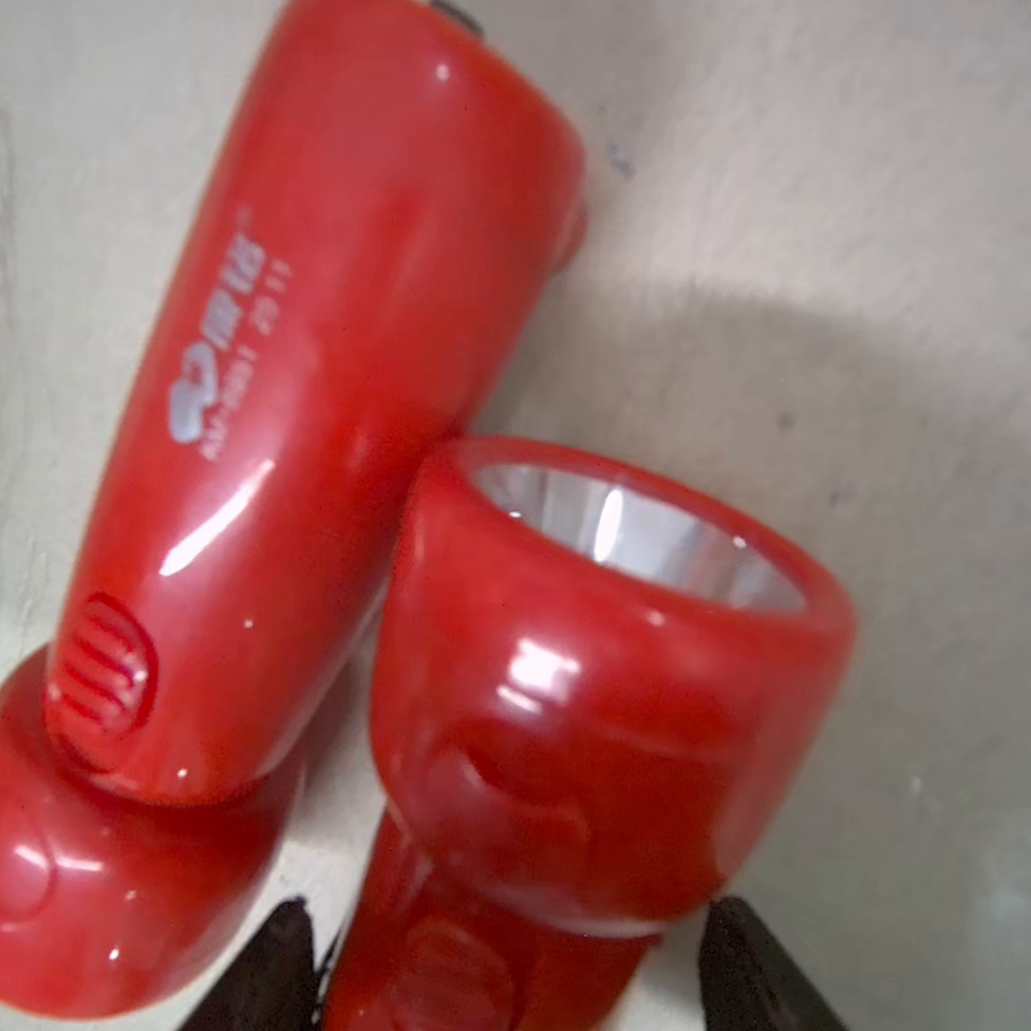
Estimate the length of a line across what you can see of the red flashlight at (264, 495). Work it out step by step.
True size ≈ 11.8 cm
Opposite edges: (35, 1011), (472, 31)
Apparent size = √((472 − 35)² + (1011 − 31)²) = 1073 px
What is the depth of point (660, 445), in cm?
9.5
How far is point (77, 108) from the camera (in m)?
0.120
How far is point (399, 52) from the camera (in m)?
0.064
